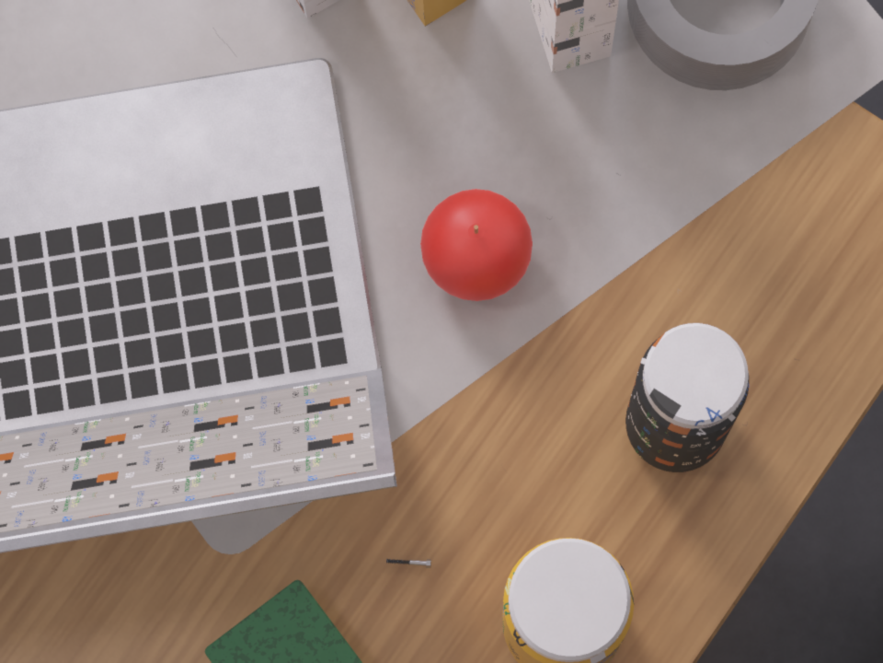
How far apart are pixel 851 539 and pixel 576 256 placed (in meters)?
0.833

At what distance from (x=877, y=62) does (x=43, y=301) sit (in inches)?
20.84

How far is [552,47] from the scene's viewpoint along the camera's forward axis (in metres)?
1.447

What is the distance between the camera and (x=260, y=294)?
1.446m

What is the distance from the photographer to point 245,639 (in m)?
1.384

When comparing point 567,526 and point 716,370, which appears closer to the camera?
point 716,370

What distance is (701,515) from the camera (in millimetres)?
1425

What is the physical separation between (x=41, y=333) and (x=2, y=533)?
0.209 metres

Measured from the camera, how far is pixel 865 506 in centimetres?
221.0

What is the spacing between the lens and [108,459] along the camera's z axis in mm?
1352

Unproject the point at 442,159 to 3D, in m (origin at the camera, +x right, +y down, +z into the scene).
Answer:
(0.001, -0.105, 1.476)

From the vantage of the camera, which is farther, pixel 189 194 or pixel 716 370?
pixel 189 194

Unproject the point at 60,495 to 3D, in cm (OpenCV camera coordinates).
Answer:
(-20.6, 8.9, 130.4)

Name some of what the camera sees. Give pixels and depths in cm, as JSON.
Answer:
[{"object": "bolt", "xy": [411, 562], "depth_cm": 141.9}]

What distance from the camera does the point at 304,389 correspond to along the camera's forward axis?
1.419 meters

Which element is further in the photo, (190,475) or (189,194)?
(189,194)

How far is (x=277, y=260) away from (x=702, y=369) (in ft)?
0.961

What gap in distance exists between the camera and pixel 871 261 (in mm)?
1457
